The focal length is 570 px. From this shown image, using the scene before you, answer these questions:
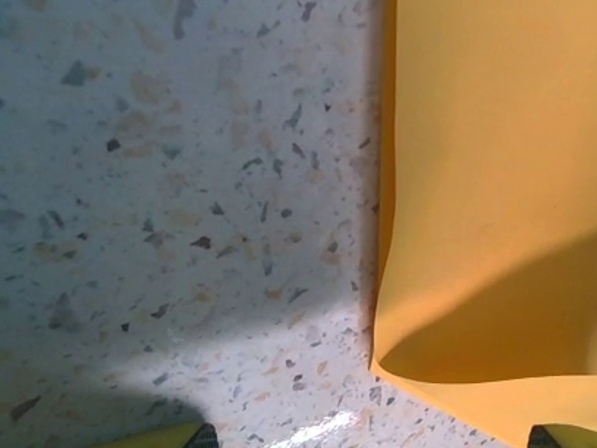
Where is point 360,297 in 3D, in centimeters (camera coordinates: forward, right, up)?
(10.2, 1.1, -1.3)

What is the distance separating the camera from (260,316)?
0.091 metres

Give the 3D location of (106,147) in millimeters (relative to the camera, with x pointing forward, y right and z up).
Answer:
(70, -22, 9)

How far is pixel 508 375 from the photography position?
13.9cm

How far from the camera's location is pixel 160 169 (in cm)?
7.4

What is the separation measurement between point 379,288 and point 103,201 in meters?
0.051

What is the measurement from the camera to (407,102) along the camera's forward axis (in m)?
0.092

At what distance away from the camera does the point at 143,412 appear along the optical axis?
0.085 metres

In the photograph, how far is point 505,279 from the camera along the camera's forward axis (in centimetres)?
12.4

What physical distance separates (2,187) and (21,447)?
0.035m

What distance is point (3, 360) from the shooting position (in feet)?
0.235

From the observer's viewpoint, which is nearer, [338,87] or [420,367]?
[338,87]

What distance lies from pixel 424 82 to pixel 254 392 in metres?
0.059

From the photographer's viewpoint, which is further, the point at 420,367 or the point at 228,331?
the point at 420,367

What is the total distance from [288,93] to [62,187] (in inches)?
1.23

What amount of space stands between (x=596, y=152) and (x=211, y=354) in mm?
99

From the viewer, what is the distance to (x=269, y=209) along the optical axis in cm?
8.5

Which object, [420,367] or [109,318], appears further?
[420,367]

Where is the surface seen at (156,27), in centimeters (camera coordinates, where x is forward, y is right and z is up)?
(6.8, -1.6, 2.2)

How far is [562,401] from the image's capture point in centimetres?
14.9
